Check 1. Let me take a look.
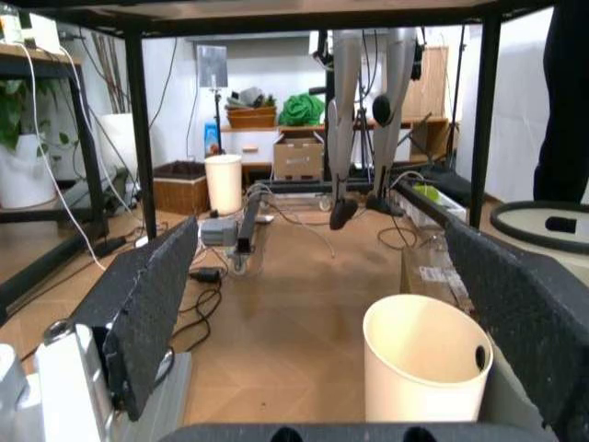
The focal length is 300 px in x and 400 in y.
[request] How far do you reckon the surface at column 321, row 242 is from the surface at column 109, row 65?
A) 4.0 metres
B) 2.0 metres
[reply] B
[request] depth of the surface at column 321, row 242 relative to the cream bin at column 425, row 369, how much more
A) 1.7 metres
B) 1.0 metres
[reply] B
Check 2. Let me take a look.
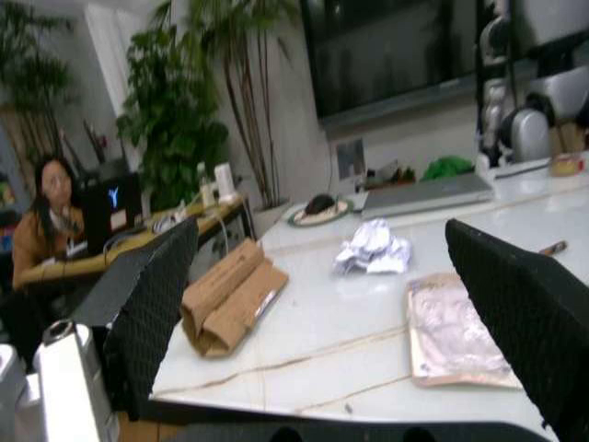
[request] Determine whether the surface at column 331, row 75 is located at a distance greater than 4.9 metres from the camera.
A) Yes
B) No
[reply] B
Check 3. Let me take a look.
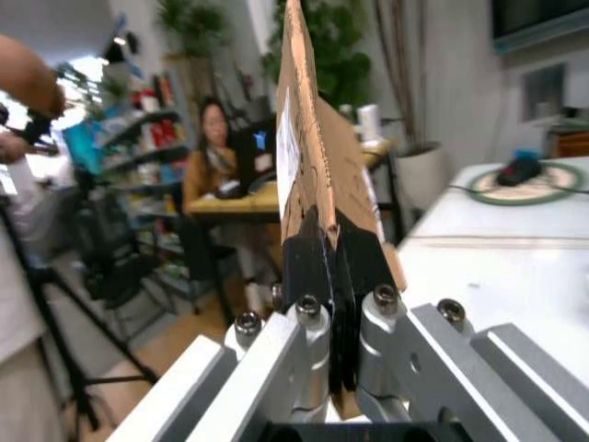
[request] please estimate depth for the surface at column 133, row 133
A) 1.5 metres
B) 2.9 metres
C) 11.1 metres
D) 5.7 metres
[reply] B
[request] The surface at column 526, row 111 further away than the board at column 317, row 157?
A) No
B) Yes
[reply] B
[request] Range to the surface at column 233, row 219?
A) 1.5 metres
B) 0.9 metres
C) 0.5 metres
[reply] A
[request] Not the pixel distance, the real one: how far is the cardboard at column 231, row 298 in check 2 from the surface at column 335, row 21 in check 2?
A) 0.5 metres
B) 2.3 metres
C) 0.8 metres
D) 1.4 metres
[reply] B
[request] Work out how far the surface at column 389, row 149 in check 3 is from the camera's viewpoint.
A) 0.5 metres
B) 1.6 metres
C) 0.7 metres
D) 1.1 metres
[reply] B
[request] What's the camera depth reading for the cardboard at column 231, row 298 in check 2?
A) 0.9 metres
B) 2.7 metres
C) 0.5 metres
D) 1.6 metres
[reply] C
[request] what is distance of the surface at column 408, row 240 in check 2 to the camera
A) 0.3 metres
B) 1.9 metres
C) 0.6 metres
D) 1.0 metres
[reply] C
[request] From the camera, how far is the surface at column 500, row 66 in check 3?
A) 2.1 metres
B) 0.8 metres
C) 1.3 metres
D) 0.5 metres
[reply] A
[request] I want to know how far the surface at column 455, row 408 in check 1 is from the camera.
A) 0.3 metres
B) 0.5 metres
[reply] B
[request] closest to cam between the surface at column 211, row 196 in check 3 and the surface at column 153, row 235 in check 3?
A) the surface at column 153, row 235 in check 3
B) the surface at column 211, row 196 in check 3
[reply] B
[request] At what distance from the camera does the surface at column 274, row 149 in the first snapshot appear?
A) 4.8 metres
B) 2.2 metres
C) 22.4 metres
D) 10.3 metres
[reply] B
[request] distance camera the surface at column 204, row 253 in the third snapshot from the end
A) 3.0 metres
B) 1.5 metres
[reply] B
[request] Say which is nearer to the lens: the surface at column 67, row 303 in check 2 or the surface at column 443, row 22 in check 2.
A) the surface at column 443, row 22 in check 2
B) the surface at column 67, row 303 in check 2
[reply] B
